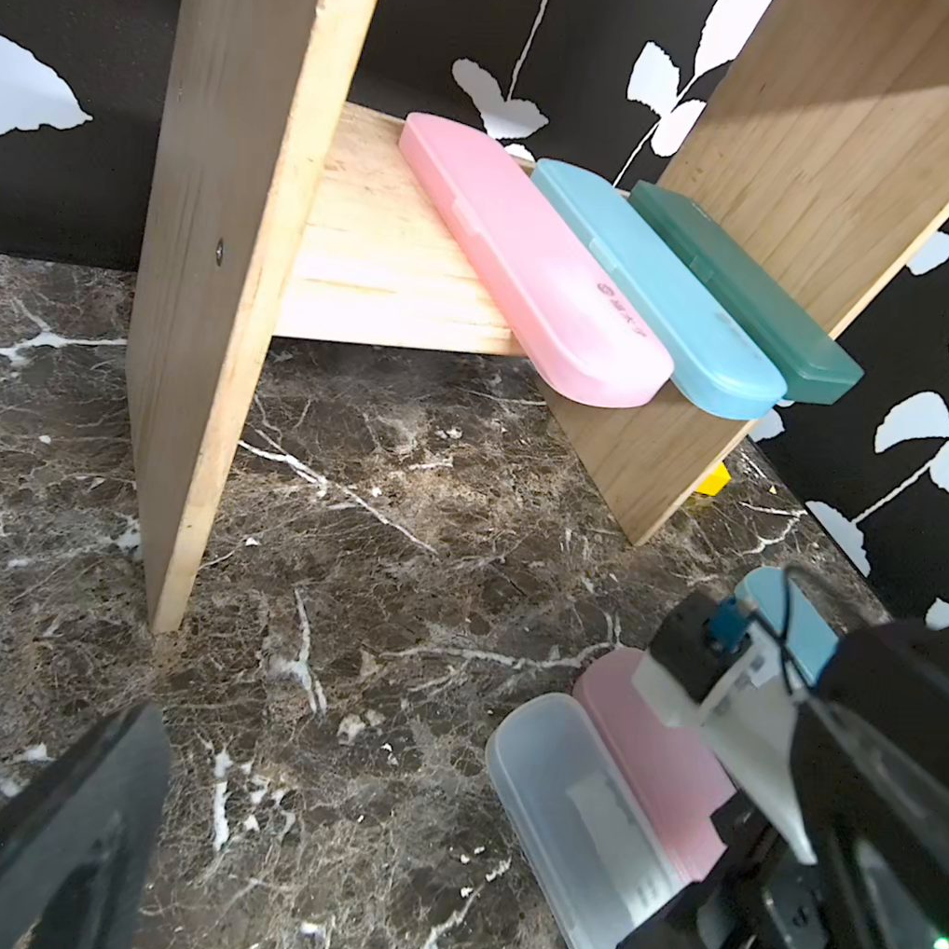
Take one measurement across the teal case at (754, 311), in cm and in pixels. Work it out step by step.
Actual size ≈ 19.6 cm
Edges: (635, 187), (838, 398)
Apparent size = sqrt((838 - 635)^2 + (398 - 187)^2) = 293 px
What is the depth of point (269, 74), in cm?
19.4
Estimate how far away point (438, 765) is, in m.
0.35
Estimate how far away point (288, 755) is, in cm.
32.1
